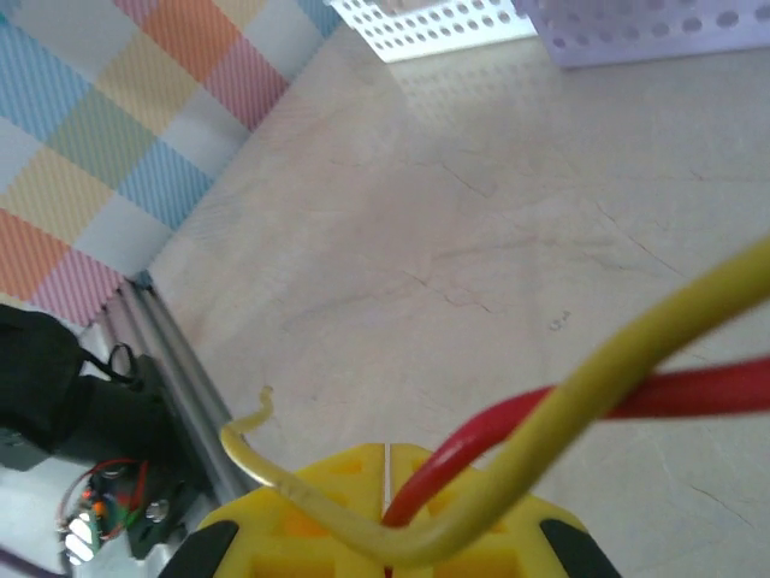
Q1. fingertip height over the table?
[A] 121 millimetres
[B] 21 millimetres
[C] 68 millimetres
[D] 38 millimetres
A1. A

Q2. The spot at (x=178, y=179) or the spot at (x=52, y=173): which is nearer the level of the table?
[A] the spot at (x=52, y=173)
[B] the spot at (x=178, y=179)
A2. B

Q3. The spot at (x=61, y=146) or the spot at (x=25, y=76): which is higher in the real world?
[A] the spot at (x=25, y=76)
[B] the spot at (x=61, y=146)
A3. A

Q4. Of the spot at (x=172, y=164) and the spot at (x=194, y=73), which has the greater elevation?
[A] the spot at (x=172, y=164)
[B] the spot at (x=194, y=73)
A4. B

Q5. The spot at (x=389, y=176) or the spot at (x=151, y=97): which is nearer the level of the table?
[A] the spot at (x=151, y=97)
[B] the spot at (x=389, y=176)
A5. B

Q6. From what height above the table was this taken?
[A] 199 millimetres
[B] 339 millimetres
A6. A

